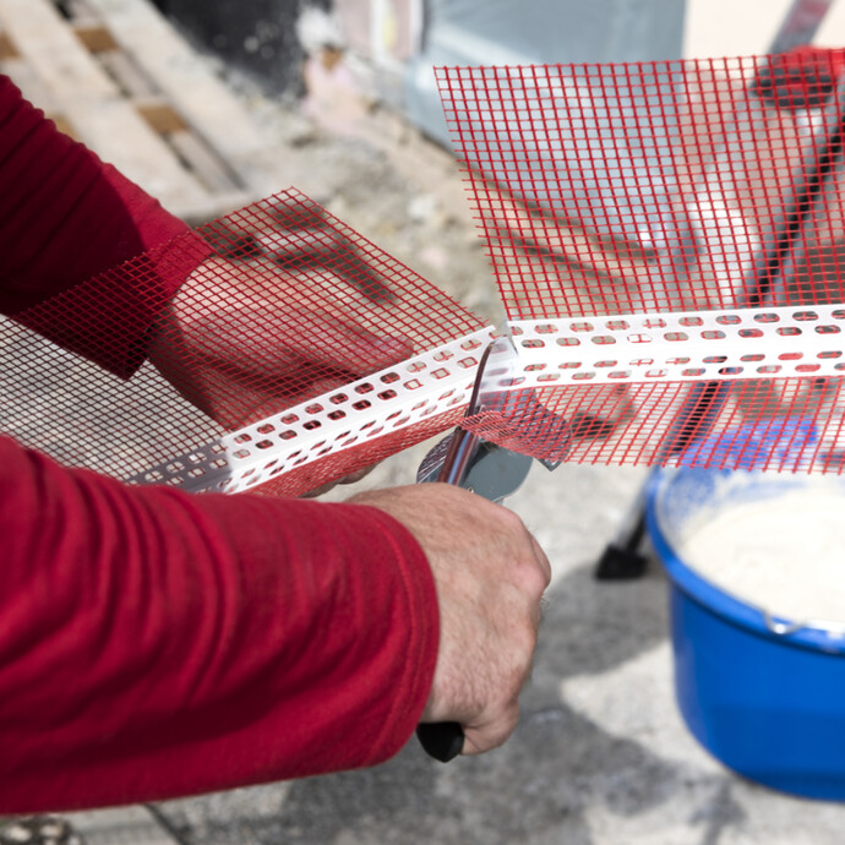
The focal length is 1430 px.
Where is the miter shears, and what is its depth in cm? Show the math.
Pixel: (475, 478)
Edges: (435, 757), (497, 338)
Span in pixels = √((497 − 435)² + (757 − 338)²) = 424 px
Real span ≈ 20.0 cm
Depth = focal length × real span ÷ span in pixels = 1430 × 20.0 ÷ 424 = 67.5 cm
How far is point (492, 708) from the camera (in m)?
0.602
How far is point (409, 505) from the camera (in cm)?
61.5
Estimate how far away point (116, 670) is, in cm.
52.3
